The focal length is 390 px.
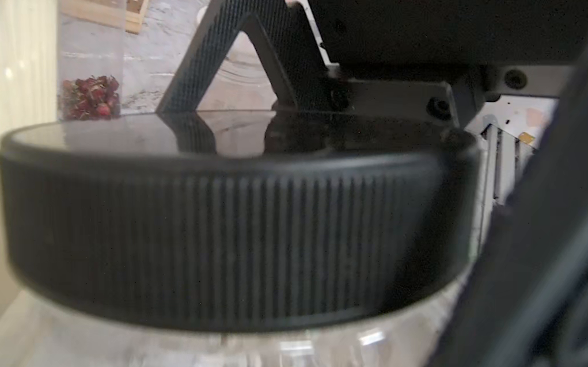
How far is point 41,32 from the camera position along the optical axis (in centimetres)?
11.6

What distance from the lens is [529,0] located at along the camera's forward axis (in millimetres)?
94

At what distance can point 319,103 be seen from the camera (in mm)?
146

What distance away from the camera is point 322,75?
0.145 m

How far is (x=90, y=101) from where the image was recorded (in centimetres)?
31.8

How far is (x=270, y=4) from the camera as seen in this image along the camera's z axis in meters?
0.125

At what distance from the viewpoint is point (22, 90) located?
0.118 m

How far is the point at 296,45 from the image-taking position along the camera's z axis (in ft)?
0.442

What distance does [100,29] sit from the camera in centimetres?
28.1
